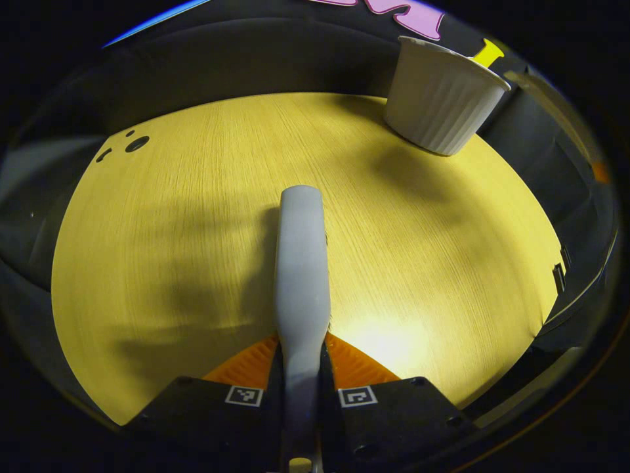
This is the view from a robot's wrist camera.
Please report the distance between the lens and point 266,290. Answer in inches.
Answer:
6.7 in
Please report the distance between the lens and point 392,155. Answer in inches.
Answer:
11.6 in
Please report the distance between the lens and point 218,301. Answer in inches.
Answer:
6.3 in
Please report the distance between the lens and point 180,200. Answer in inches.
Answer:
8.0 in
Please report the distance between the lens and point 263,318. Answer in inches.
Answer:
6.2 in
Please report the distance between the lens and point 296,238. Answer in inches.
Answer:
5.6 in
